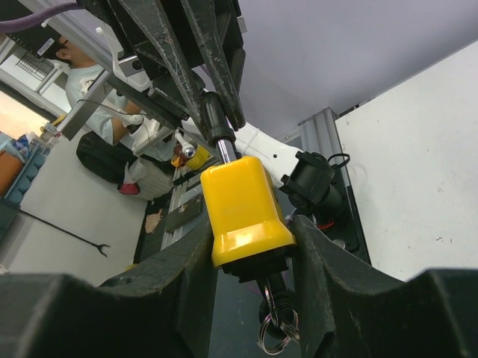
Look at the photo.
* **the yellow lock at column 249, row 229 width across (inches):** 0.9
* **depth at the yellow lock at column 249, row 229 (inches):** 4.2
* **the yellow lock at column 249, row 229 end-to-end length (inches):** 1.3
